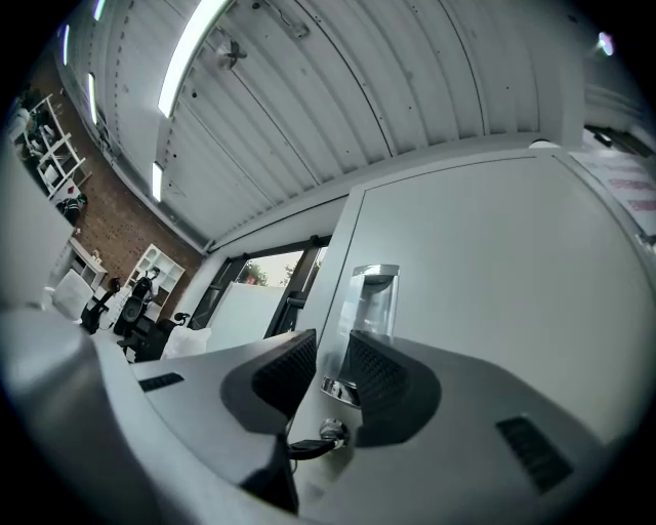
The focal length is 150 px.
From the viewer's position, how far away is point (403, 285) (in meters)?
0.11

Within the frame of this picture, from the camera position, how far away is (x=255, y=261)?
7.986ft

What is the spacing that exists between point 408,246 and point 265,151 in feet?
5.68

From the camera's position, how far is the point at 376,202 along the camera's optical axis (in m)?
0.20

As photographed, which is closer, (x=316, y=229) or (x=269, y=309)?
(x=269, y=309)

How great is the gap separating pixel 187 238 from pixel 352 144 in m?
4.28

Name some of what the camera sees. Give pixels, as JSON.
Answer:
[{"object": "top locker door", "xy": [493, 307]}]

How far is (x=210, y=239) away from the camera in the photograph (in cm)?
352.8

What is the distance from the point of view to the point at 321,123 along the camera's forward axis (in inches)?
39.59

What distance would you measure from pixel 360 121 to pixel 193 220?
4.08 m

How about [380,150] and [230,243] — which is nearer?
[380,150]

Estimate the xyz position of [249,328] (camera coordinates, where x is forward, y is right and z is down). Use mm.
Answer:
(1409, -843, 742)

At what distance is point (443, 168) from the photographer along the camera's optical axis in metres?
0.17

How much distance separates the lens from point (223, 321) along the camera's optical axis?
1791 mm

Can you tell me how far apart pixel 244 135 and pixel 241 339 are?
207.8 cm

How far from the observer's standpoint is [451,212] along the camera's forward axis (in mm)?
125

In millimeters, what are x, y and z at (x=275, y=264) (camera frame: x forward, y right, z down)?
(2017, -755, 97)

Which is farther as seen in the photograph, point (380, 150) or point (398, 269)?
point (380, 150)
